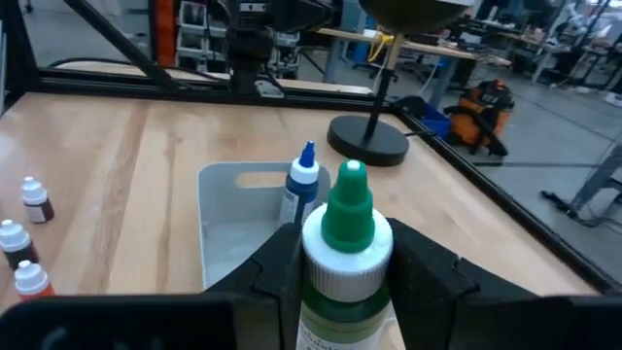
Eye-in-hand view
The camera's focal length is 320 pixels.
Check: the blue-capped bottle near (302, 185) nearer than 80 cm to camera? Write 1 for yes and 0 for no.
1
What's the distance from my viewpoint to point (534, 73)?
That's 544.7 cm.
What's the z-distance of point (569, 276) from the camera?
40.3 cm.
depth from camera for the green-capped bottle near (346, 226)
Somewhere near 8.4 cm.
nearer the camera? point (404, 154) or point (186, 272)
Point (186, 272).
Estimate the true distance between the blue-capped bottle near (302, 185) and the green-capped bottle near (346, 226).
Close to 22.9 cm.
